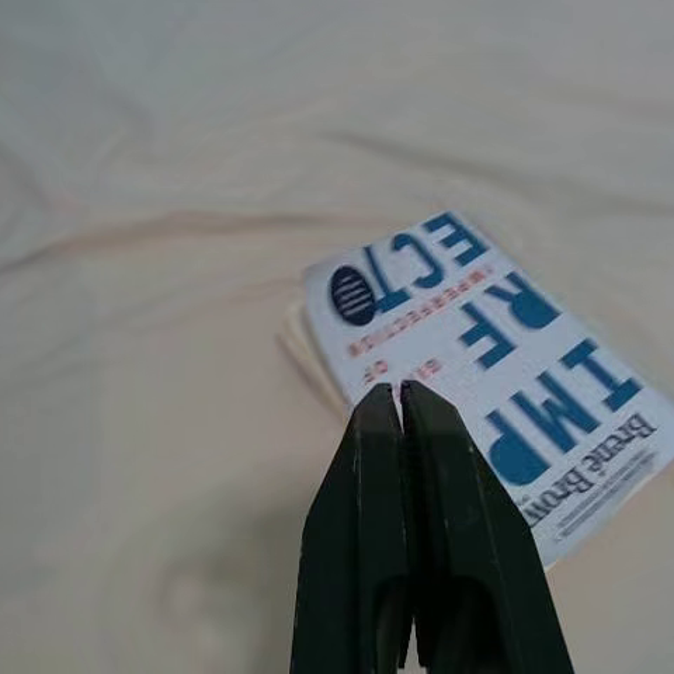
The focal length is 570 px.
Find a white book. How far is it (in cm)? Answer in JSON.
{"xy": [428, 305], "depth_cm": 33.1}
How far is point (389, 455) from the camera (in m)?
0.081
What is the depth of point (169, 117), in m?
0.481
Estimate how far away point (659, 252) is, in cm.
35.4
